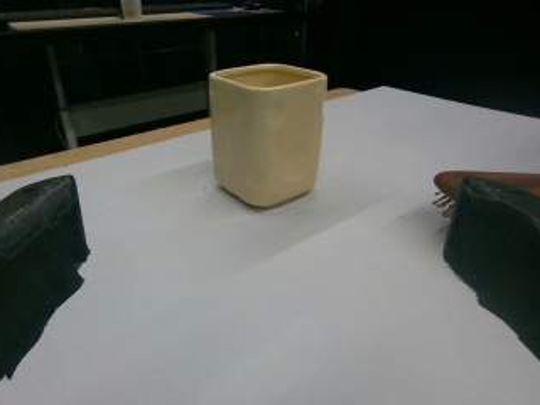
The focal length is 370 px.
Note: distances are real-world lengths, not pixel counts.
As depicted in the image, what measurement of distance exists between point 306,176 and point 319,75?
0.291 feet

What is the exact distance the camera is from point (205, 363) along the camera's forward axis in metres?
0.197

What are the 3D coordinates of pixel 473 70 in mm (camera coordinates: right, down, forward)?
(626, -410, 1182)

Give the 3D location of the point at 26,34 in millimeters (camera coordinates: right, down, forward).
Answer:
(-622, -429, 879)

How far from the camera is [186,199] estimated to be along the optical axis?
0.348m

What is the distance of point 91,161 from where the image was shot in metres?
0.419

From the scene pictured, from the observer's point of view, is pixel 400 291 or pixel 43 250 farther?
pixel 400 291

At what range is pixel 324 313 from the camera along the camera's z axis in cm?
23.3

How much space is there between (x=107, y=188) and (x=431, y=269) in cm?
30.3

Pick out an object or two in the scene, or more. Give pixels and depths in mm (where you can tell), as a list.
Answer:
- brush [522,183]
- cup [267,132]: 291 mm

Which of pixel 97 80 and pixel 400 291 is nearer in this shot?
pixel 400 291

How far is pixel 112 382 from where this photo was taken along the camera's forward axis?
0.183 m

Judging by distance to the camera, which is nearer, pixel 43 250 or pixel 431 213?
pixel 43 250

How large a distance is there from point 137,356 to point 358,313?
135mm

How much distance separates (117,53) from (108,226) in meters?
1.792

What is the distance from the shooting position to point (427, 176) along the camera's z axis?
406 mm

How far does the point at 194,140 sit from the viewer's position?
483 mm

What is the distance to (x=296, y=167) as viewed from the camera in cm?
32.6
